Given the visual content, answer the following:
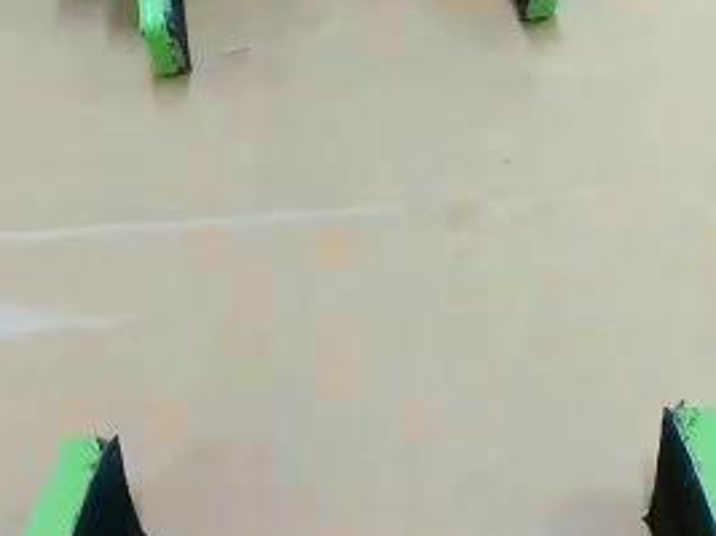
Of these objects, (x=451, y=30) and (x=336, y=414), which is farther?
(x=451, y=30)

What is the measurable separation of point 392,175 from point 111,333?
0.063 meters

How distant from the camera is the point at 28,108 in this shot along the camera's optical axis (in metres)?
0.213

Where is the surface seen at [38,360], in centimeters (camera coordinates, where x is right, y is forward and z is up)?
(-5.6, 16.7, -1.7)

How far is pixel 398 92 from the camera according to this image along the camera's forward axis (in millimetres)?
209

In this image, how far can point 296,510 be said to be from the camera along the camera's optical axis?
14.5 cm

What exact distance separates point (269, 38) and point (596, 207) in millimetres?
91

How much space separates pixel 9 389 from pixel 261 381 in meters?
0.045

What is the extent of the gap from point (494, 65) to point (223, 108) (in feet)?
0.201

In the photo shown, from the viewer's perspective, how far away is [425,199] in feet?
0.615

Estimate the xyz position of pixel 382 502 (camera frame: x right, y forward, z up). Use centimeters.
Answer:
(0.4, 14.5, -3.6)

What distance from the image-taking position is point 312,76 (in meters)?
0.215

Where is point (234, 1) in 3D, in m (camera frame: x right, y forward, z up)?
(-0.032, 0.245, 0.069)

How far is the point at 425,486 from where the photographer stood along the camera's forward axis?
0.146 meters

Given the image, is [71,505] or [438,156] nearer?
[71,505]

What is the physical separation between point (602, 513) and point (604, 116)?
92mm

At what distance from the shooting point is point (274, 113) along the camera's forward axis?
0.207 m

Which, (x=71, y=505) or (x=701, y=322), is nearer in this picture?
(x=71, y=505)

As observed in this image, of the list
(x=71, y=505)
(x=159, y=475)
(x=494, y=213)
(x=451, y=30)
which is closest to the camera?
(x=71, y=505)

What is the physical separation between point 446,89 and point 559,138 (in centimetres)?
2.8

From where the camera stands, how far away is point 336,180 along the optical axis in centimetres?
19.3

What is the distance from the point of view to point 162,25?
206mm

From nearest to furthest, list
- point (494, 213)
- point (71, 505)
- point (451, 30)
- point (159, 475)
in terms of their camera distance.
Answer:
point (71, 505) < point (159, 475) < point (494, 213) < point (451, 30)
